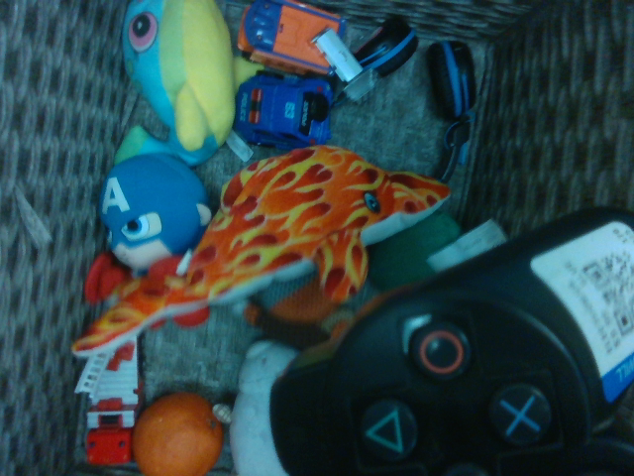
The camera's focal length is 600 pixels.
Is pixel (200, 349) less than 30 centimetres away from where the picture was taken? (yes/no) No
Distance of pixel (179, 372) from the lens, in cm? 42.3 centimetres
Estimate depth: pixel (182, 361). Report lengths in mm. 422 millimetres
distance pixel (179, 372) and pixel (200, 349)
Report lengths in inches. 0.9 inches
